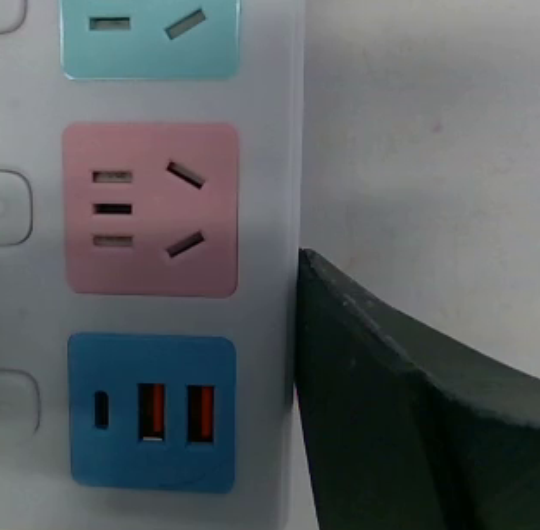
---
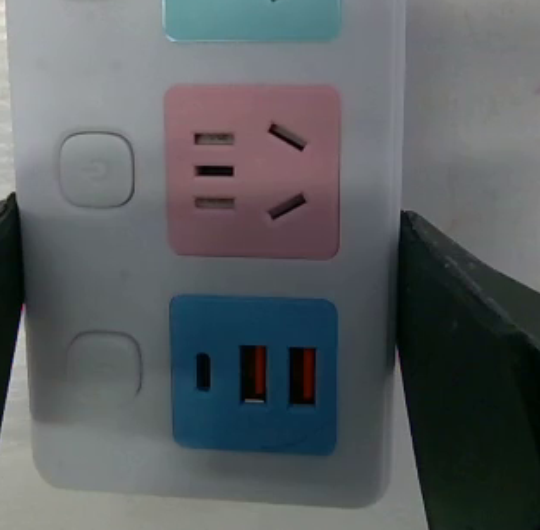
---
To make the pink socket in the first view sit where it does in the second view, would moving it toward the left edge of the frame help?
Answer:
No
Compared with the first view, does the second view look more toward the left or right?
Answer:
Left
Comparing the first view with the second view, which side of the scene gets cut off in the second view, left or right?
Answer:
Right
